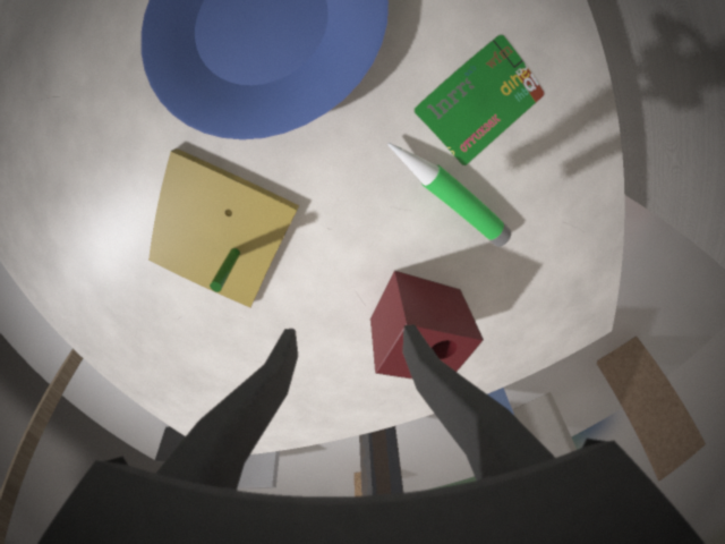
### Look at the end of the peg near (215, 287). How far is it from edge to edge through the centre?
9 mm.

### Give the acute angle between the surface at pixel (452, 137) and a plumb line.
90°.

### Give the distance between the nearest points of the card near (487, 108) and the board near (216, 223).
100 mm.

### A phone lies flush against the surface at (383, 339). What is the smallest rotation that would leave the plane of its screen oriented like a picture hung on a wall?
0°.

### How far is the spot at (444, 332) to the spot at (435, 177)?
102 mm.

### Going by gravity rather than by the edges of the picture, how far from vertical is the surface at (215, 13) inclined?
90°.

